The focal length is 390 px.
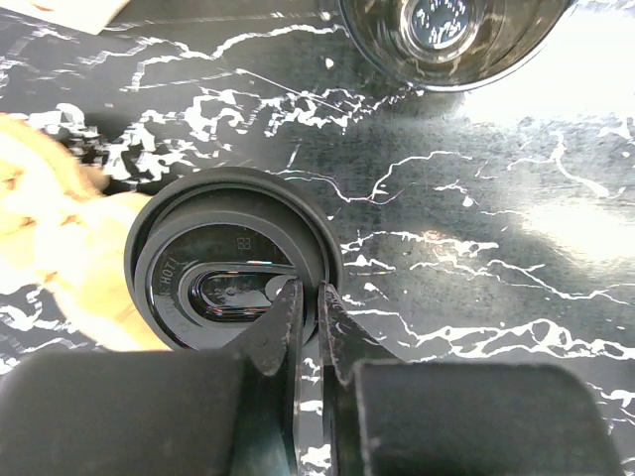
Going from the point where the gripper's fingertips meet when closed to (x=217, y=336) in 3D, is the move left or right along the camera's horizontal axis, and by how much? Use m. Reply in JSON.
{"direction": "left", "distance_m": 0.042}

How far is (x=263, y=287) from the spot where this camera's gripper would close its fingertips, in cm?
2.4

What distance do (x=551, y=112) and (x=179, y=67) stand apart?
0.243 metres

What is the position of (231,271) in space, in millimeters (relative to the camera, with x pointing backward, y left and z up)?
(-151, 34, -12)

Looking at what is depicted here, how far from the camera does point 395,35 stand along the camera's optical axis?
0.760ft

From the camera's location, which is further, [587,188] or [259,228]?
[587,188]

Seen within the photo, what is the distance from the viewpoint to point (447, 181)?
251 millimetres

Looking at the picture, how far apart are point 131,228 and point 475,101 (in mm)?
204

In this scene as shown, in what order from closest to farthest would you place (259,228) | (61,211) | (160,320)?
(259,228) → (160,320) → (61,211)

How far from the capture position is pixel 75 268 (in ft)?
0.861

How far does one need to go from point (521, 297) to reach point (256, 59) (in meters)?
0.240

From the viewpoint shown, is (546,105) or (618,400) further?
(546,105)

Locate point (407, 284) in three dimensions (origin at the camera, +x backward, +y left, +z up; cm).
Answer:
(-27.9, -6.4, -3.1)

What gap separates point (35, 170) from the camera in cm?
24.2

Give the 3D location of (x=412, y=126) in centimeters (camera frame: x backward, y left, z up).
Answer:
(-24.6, -5.9, 7.3)

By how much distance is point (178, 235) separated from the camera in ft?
0.467

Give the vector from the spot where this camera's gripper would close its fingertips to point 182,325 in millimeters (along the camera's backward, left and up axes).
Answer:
(-14, 56, -16)

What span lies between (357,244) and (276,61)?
0.135 m

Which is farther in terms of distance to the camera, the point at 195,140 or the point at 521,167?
the point at 195,140

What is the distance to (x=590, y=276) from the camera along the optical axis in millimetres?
248

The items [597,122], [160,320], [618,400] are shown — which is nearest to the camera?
[618,400]

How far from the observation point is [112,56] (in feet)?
0.910

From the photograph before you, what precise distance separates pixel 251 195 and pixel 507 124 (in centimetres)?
17.2

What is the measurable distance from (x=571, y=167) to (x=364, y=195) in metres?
0.127

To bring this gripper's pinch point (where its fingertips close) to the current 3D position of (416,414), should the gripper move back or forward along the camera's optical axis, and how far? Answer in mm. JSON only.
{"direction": "back", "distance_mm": 110}

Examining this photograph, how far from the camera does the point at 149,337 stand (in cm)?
27.2

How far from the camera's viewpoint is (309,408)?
0.334 m
